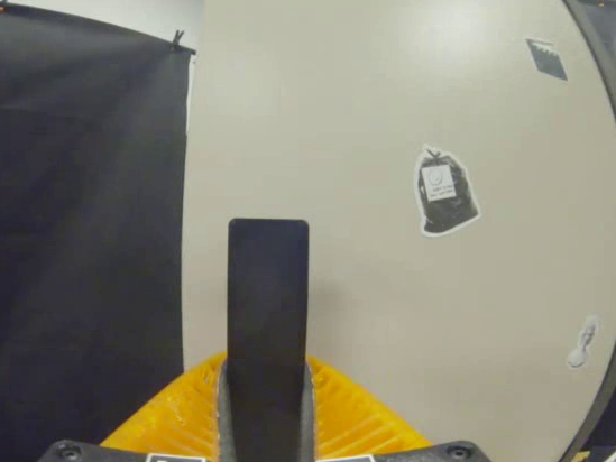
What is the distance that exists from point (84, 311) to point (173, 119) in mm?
509

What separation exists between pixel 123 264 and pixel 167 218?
144 mm

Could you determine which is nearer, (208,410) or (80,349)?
(208,410)

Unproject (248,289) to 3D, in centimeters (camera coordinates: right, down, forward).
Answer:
(-2.0, 2.3, 12.1)

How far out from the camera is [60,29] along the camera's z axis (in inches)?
18.49

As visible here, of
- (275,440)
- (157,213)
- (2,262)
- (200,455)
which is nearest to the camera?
(200,455)

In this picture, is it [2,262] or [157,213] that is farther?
[157,213]

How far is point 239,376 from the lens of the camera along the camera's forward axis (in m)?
0.121

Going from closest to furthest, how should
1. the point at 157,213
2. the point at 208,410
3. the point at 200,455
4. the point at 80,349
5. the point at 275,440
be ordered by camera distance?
the point at 200,455 < the point at 208,410 < the point at 275,440 < the point at 80,349 < the point at 157,213

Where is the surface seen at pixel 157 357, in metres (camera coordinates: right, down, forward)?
(-0.299, 0.296, 0.639)

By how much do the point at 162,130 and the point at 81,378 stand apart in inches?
24.18

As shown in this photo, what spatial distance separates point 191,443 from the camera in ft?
0.248

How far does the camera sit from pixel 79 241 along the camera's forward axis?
554 mm

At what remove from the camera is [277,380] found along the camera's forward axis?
121mm

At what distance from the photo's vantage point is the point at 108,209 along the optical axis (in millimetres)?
602

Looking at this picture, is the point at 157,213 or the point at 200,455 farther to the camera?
the point at 157,213

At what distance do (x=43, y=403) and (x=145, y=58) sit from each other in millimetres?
856

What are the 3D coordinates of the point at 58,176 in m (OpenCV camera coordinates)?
(-0.447, -0.111, 0.524)

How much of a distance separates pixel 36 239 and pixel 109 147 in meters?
0.253

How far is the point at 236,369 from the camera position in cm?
12.1

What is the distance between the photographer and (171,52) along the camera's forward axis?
72.2cm

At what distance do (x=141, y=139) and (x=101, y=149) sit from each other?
99mm

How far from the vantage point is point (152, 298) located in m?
0.646
